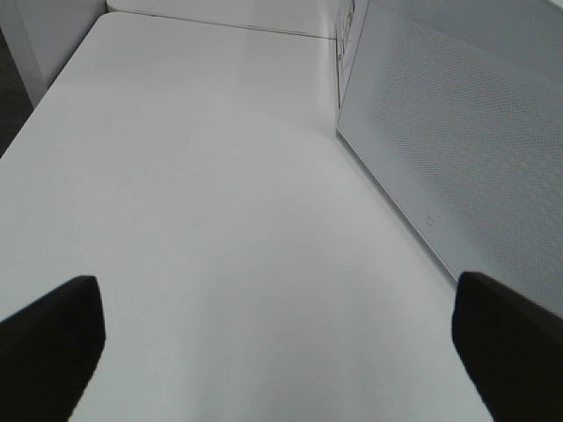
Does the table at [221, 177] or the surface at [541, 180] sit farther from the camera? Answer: The table at [221, 177]
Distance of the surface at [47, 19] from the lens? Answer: 53.2 cm
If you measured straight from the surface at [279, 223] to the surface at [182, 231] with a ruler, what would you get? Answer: 9.1 cm
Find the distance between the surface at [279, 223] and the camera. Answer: 42.0 cm
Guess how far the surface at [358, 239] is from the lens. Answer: 41.6 cm
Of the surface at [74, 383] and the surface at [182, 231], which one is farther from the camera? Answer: The surface at [182, 231]
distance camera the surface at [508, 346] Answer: 9.7 cm
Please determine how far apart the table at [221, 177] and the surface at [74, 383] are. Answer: 35.5 cm
